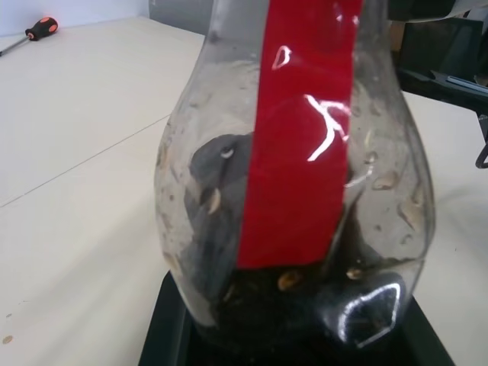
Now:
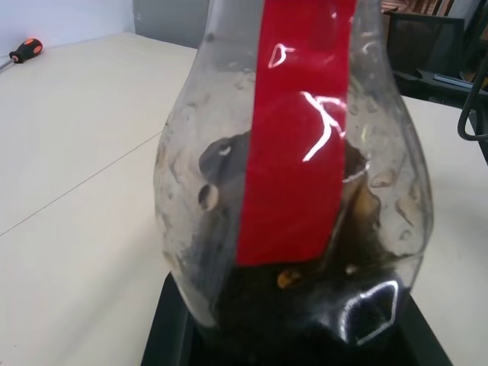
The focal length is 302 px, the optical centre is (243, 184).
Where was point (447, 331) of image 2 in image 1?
[446, 326]
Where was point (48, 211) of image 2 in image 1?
[60, 187]
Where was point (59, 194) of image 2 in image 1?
[71, 171]
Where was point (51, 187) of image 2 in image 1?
[64, 165]
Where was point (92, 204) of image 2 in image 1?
[104, 183]
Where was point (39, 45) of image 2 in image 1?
[54, 24]
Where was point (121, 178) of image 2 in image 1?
[132, 160]
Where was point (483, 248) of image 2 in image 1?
[486, 250]
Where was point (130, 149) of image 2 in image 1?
[142, 132]
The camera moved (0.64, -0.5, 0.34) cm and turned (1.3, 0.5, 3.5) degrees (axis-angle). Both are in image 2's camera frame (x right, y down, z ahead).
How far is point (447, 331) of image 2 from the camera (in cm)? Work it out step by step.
In image 1: (446, 326)
Lens distortion: small
Corrected for the turn = (446, 326) rotated by (-1.3, -0.5, -3.5) degrees = (453, 321)
Parallax in y = 321 - 331 = -10 px
Pixels from centre = 321 - 184 = 137 px
Depth = (focal length · move down - pixels from centre · move ahead) / parallax = (302 · (-0.5) - 137 · 0.34) / (-10) = (-151 - 46.58) / (-10) = -197.58 / (-10) = 19.8 cm
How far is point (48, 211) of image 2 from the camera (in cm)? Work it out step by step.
In image 1: (60, 187)
Lens distortion: small
Corrected for the turn = (60, 187) rotated by (-1.3, -0.5, -3.5) degrees = (57, 205)
Parallax in x = 57 - 48 = 9 px, too small to triangulate
Estimated depth ≈ 26.6 cm
